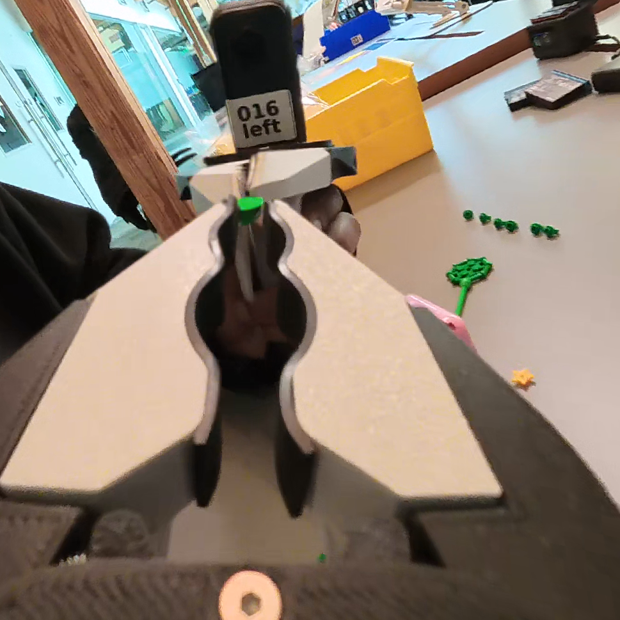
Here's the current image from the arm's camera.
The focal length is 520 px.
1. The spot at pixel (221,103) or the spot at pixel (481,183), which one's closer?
I'd say the spot at pixel (481,183).
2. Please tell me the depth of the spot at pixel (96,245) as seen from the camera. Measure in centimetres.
Depth: 43.9 cm.
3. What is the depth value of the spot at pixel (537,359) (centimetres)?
Close to 27.7 cm.
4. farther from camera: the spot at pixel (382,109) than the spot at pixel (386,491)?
yes
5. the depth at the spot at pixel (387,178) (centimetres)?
That's 59.6 cm.
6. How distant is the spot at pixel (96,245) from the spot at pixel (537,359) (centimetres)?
It comes to 35.3 cm.
